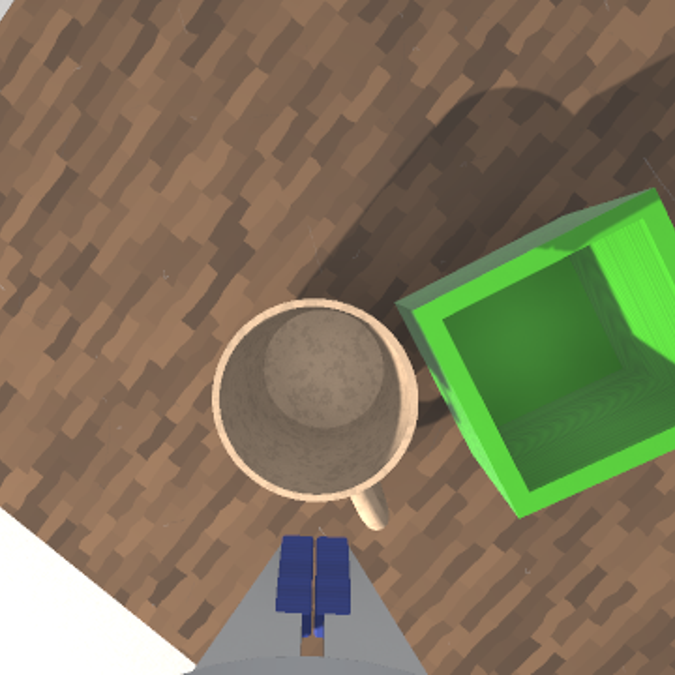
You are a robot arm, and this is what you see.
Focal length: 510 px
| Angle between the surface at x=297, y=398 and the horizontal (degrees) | 0 |
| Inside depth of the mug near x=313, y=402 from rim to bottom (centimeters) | 7.4 |
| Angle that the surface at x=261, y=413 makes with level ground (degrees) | 84 |
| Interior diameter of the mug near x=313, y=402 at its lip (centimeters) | 7.3 |
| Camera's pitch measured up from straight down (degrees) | 6 |
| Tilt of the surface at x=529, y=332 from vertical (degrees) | 90 |
